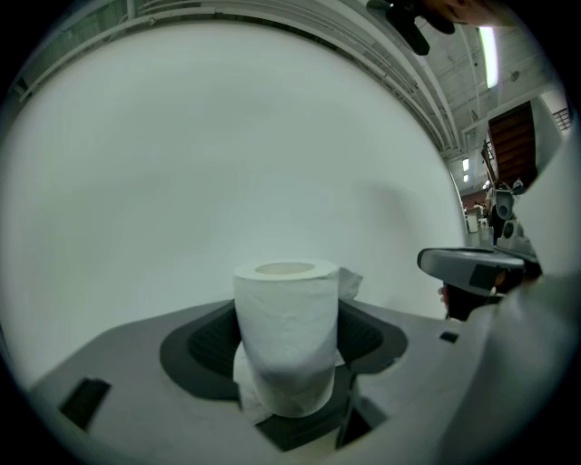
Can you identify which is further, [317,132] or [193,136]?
[317,132]

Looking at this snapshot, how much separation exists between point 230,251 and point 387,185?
13.47 inches

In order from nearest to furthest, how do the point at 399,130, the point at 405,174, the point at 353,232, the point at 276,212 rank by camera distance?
the point at 276,212 → the point at 353,232 → the point at 405,174 → the point at 399,130

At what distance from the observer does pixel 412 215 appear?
29.7 centimetres

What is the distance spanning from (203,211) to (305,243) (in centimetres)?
12.2

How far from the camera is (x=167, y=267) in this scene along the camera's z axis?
4.32 inches

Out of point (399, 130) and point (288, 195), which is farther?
point (399, 130)

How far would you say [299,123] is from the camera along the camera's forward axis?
7.83 inches

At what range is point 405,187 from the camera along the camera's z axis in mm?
307

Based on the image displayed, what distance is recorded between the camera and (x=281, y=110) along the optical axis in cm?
19.1

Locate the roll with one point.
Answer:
(286, 304)

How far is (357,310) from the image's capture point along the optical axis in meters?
0.07

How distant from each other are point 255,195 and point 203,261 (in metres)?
0.09

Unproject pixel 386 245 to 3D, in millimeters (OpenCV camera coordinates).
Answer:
(187, 24, 234)

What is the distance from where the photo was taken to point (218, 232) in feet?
0.43

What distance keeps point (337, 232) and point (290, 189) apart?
0.09 m

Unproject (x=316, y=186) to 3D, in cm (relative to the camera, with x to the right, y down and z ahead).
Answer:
(3.7, -6.7, 18.9)

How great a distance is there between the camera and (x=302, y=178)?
182 millimetres
